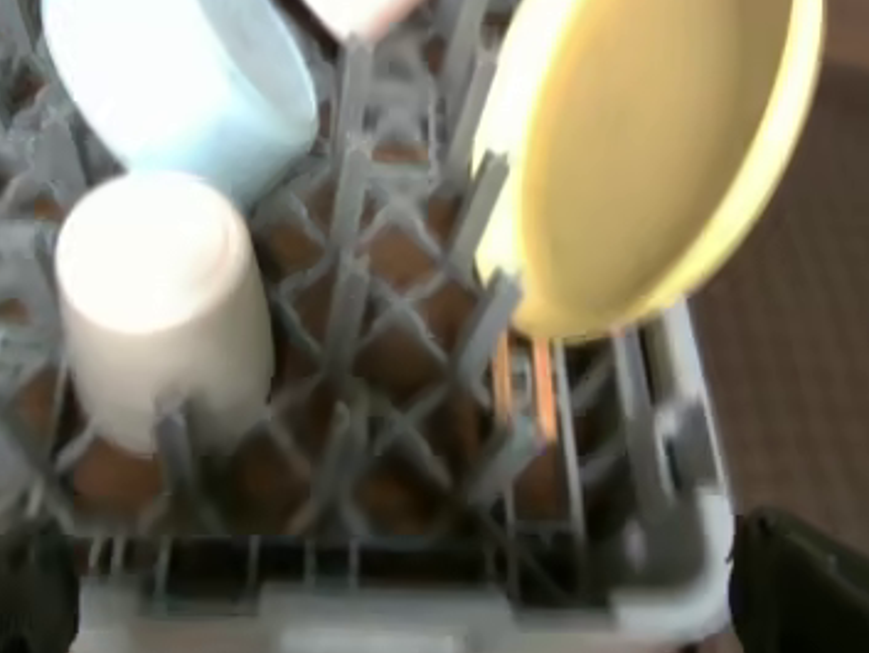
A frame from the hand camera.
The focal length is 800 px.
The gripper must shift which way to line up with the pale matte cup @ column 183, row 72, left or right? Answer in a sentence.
Compared with the jaws, the pale matte cup @ column 183, row 72 is off to the left.
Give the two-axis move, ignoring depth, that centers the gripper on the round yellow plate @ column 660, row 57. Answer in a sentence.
Aiming the tool tip at the round yellow plate without moving forward requires 10.3 cm right and 1.0 cm up.
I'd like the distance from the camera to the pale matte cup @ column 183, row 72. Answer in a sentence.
The pale matte cup @ column 183, row 72 appears at a camera distance of 27.5 cm.
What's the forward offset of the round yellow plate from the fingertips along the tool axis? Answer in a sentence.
Measured along the approach axis, the fingertips are short of the round yellow plate by 24.1 cm.
